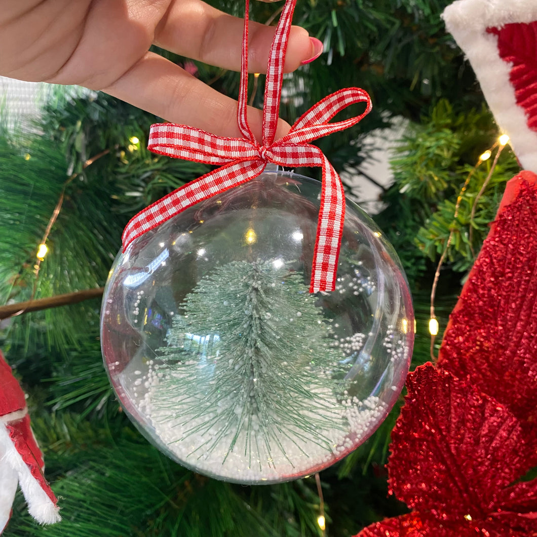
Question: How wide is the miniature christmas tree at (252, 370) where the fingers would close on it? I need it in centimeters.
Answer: It measures about 6 cm.

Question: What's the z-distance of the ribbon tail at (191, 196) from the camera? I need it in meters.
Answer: I'd say 0.23 m.

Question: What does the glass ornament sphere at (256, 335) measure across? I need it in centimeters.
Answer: About 10 cm across.

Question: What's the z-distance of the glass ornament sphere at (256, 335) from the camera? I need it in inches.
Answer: Looks like 9 in.

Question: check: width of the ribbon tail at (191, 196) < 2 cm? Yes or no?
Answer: yes

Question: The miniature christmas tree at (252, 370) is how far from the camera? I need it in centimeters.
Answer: Close to 23 cm.

